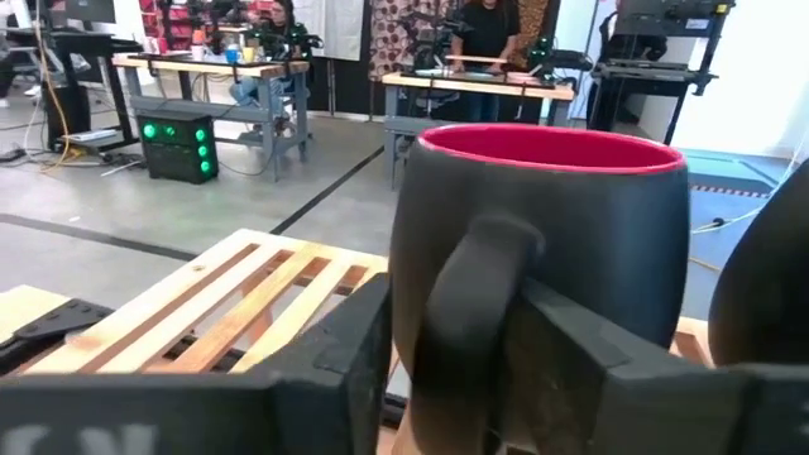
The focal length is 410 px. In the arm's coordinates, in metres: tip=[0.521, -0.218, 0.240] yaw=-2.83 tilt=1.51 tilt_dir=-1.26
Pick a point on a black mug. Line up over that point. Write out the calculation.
Black mug: pixel (771, 291)
Where the gripper would land: (442, 295)
Error right in the image ≈ 0.128 m
Error up in the image ≈ 0.035 m
Image right, in the arm's axes = (cos(yaw), sin(yaw)) = (cos(-2.83), sin(-2.83)) = (-0.952, -0.307)
Image up, in the arm's axes = (-sin(yaw), cos(yaw)) = (0.307, -0.952)
Move = error right × image right + error up × image up = 0.128 × (-0.952, -0.307) + 0.035 × (0.307, -0.952) = (-0.111, -0.073) m
Goal = tip + move = (0.521, -0.218) + (-0.111, -0.073) = (0.410, -0.291) m
Distance to move = √((-0.111)² + (-0.073)²) = 0.133 m
Lined up to begin with (within 0.02 m)? 0.133 ≥ 0.02, so no
